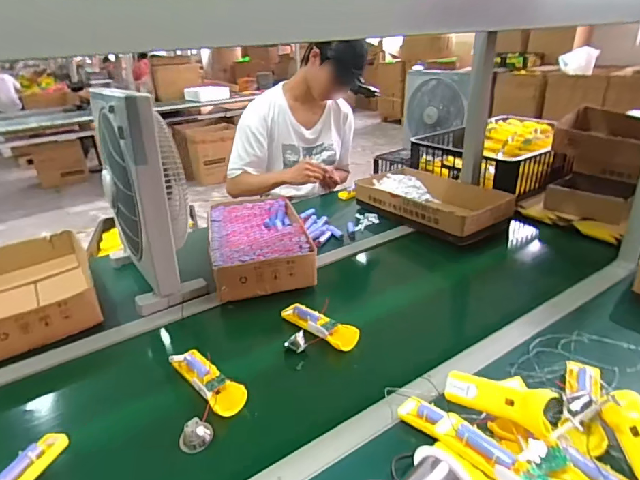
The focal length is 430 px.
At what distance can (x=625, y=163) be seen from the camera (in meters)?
1.096

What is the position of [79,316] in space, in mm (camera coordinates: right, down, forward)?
(-451, 144, 810)

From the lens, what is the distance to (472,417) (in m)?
0.592

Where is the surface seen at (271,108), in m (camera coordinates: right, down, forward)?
(-0.167, -0.457, 1.496)

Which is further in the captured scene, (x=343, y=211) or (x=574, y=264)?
(x=343, y=211)

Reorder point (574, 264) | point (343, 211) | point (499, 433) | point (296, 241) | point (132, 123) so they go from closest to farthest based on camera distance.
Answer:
point (499, 433)
point (132, 123)
point (296, 241)
point (574, 264)
point (343, 211)

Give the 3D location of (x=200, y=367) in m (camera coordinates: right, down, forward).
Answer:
(-0.191, 0.204, 0.692)

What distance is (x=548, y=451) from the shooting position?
50.0 centimetres

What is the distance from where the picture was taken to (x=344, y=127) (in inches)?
63.33

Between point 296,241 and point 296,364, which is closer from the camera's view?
point 296,364

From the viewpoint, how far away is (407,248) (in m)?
1.183

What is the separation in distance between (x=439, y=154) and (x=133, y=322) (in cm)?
102.1

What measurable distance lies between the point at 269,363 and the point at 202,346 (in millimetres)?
195

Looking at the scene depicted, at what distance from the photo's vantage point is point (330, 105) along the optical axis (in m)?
1.560

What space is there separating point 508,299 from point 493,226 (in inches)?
12.23

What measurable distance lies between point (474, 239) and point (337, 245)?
1.144 feet

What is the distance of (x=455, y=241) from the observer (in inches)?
43.40

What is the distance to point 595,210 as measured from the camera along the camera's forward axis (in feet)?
3.595

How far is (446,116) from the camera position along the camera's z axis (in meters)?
1.925

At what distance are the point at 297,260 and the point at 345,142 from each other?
853mm

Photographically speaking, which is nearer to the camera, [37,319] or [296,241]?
[37,319]

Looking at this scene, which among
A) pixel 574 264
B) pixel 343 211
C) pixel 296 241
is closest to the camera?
pixel 296 241

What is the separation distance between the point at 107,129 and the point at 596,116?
1293mm
